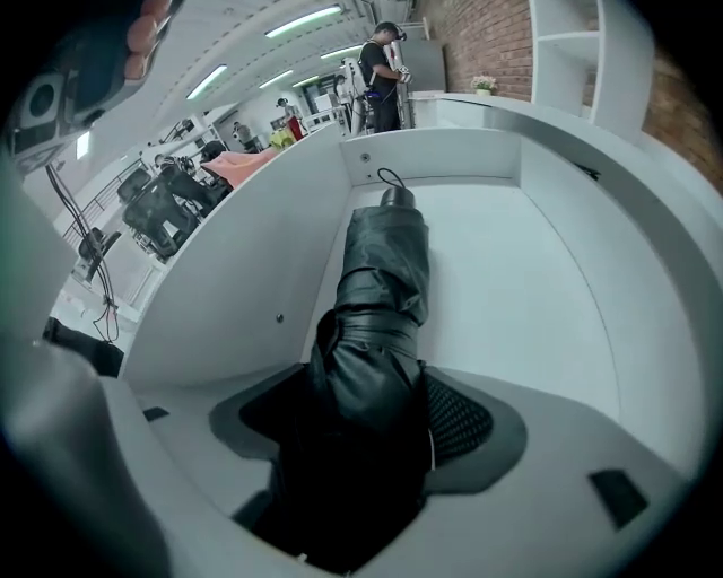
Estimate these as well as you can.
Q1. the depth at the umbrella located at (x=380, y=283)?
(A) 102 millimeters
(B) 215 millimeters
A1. (A) 102 millimeters

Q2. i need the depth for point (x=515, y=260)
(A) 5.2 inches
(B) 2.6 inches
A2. (A) 5.2 inches

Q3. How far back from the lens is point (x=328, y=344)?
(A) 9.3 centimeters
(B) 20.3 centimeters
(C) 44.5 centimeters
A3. (A) 9.3 centimeters

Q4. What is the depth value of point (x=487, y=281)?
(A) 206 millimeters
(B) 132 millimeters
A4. (B) 132 millimeters

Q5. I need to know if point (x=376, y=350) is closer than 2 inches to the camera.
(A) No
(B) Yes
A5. (A) No

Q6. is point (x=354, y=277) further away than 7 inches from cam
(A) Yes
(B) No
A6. (B) No

